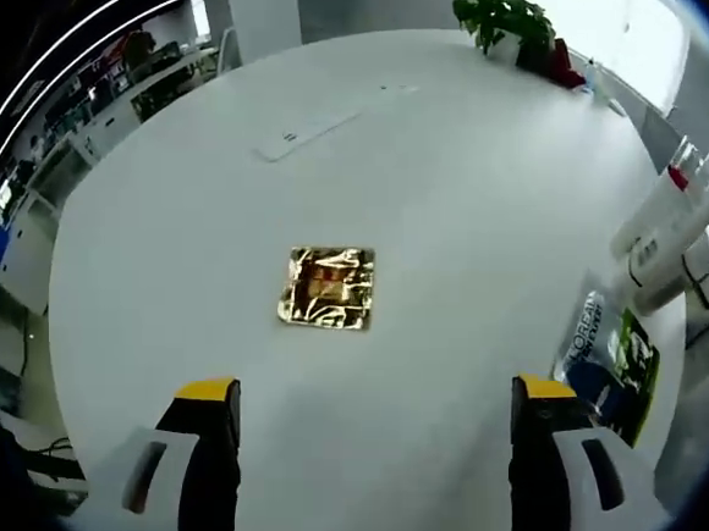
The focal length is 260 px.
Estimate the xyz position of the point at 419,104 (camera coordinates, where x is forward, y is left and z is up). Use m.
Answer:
(0.323, -0.094, 0.241)

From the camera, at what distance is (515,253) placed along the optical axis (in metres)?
0.187

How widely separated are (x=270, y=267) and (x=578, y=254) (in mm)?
281

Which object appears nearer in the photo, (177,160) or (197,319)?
(197,319)

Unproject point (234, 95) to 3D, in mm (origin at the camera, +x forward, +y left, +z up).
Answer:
(413, 257, 352)

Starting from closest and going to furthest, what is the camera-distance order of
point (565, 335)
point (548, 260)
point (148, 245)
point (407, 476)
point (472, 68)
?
1. point (407, 476)
2. point (565, 335)
3. point (548, 260)
4. point (148, 245)
5. point (472, 68)

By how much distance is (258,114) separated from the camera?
34.1 centimetres

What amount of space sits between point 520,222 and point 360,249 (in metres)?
0.151

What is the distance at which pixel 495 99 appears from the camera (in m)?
0.351

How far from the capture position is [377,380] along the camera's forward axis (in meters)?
0.149

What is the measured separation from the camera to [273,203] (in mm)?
230

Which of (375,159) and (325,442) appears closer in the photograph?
(325,442)

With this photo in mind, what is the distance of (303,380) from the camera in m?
0.151

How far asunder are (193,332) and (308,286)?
0.101m

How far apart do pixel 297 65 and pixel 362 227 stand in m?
0.560

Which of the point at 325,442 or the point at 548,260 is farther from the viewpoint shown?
the point at 548,260

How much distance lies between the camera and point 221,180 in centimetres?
25.8

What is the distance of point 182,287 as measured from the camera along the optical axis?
0.190 metres

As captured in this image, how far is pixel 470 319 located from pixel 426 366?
4.6 cm

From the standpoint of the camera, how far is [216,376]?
15.3 centimetres

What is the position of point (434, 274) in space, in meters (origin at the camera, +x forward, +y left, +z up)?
(0.183, -0.058, -0.006)

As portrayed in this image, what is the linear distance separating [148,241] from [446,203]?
0.316 m

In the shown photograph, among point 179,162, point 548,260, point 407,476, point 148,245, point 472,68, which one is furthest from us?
point 472,68
